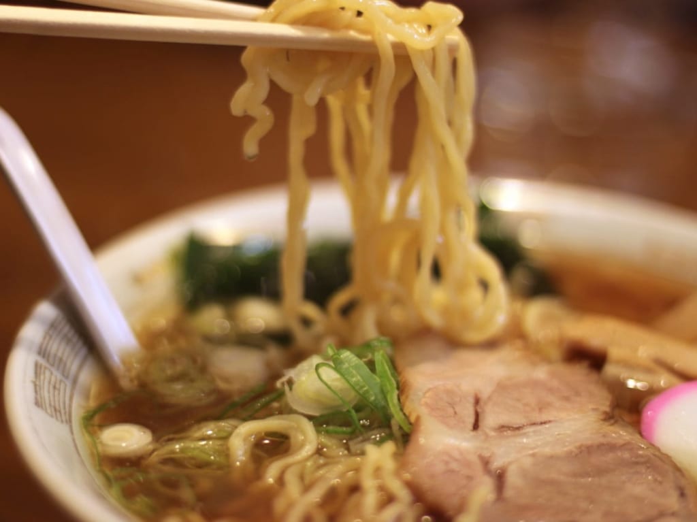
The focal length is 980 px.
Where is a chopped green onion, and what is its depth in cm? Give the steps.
Position in the image: (391, 388)
Edge pixels: (378, 350), (407, 433)
Span in pixels = √((407 - 378)² + (433 - 350)²) = 88 px
Actual span ≈ 2.3 cm
Depth = focal length · actual span / span in pixels = 980 · 2.3 / 88 = 25.6 cm
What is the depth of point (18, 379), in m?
0.249
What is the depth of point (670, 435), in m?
0.253
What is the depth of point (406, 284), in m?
0.308
